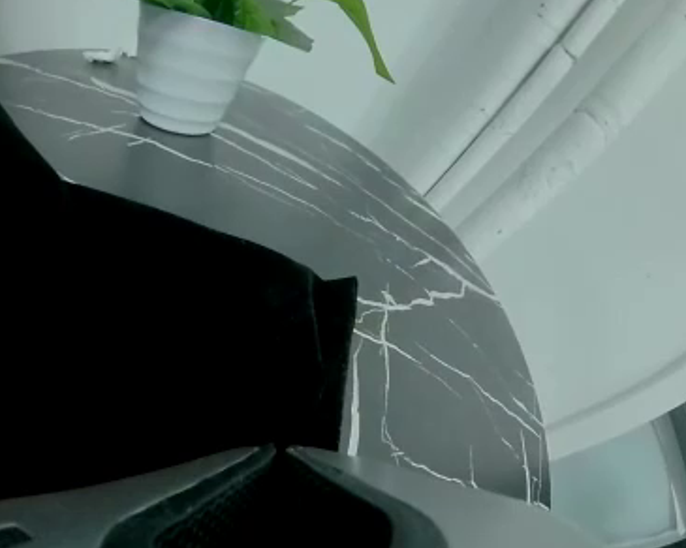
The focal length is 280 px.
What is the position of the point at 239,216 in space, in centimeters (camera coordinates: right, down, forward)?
(-6.8, -4.0, 18.4)

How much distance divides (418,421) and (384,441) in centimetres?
3.2

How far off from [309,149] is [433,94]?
0.56 meters

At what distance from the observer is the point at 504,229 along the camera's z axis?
0.56 metres

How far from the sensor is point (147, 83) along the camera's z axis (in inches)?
6.95

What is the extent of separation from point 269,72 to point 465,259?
52.3 centimetres

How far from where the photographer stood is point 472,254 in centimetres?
60.6

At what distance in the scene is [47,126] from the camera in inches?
5.43

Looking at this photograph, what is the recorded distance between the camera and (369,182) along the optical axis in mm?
366

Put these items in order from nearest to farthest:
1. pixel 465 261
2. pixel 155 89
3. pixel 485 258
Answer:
pixel 155 89 < pixel 465 261 < pixel 485 258

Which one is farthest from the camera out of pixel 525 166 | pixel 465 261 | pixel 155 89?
pixel 525 166

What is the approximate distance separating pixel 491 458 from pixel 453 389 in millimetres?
58

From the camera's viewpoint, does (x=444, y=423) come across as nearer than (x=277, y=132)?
Yes

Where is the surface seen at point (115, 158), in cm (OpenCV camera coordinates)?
(-15.3, -8.7, 15.5)

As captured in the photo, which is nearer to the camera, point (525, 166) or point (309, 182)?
point (309, 182)

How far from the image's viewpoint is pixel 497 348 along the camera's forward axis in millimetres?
279

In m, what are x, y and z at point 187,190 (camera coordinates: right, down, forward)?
(-0.103, -0.060, 0.172)

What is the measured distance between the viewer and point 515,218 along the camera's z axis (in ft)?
1.79

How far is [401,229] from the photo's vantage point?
0.32 m

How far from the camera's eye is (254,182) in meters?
0.22

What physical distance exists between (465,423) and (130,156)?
302 millimetres

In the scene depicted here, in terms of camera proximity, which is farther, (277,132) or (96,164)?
(277,132)

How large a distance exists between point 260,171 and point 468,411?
0.834 feet
